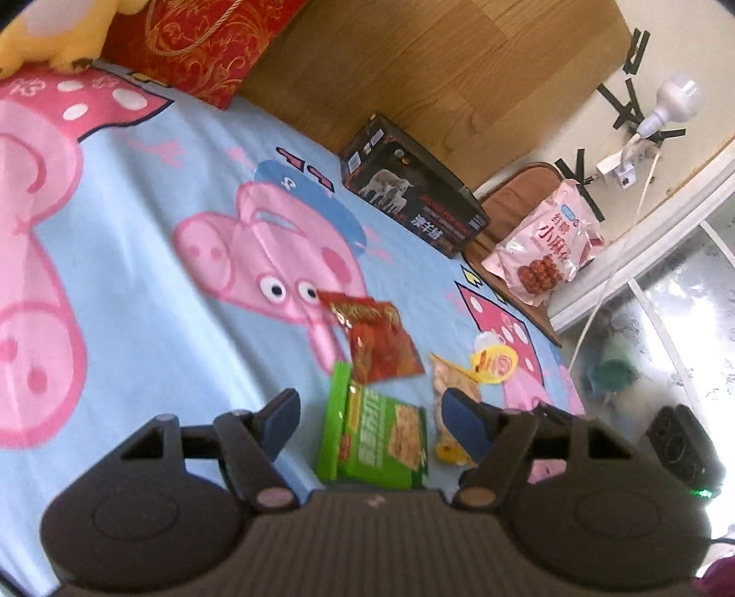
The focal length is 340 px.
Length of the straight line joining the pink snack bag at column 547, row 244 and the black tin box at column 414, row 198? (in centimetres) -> About 28.1 centimetres, straight-line.
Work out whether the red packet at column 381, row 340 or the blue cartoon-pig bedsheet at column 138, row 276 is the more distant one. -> The red packet is deeper.
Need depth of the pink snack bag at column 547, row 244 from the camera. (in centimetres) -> I'd estimate 52.6 centimetres.
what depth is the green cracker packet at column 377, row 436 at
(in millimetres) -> Roughly 173 millimetres from the viewpoint.
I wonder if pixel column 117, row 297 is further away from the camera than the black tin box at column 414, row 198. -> nope
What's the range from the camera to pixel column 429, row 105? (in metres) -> Somewhere near 0.420 metres.
